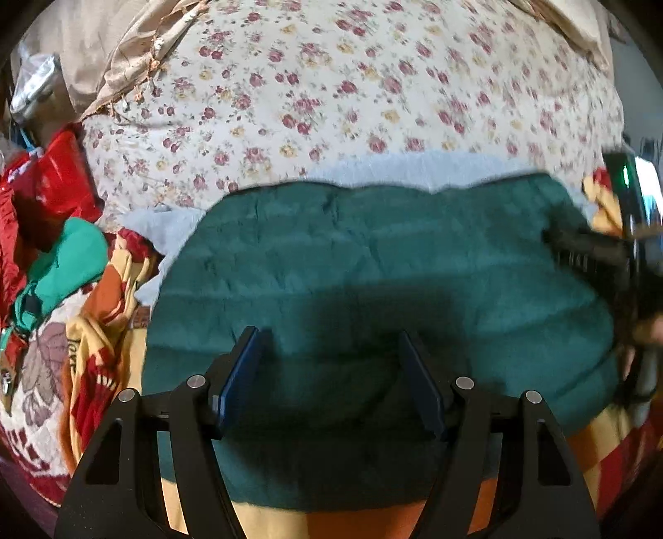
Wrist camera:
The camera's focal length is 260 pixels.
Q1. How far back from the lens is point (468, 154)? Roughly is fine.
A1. 33 centimetres

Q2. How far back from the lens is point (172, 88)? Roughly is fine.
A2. 33 centimetres

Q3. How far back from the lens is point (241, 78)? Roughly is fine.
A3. 33 centimetres

